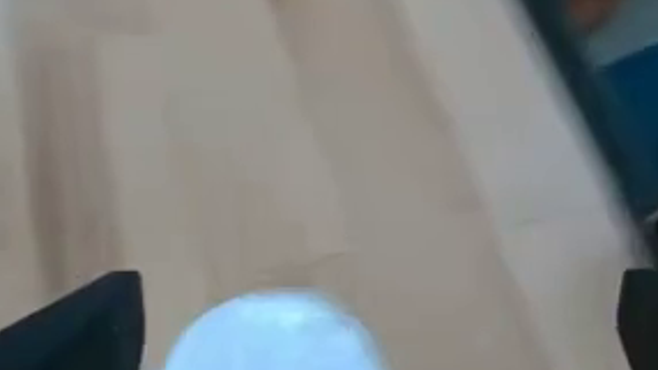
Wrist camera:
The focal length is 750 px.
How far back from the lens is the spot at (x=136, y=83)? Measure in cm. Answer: 25.2 centimetres.
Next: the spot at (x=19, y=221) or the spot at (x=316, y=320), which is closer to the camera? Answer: The spot at (x=316, y=320).
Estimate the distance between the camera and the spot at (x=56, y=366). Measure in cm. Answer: 7.9 centimetres.
